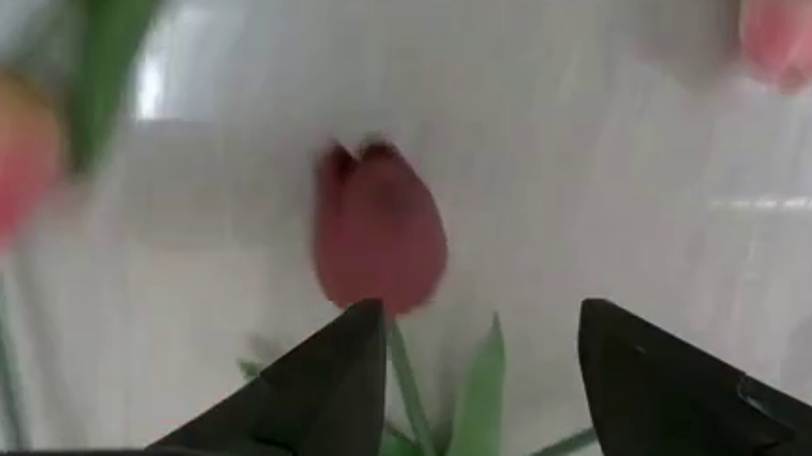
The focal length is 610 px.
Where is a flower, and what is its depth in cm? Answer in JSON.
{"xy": [378, 221], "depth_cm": 16.1}
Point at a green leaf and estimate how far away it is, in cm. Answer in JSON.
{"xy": [473, 451], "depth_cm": 19.5}
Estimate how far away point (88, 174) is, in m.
0.15
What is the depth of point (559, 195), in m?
0.18
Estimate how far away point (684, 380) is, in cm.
7.3
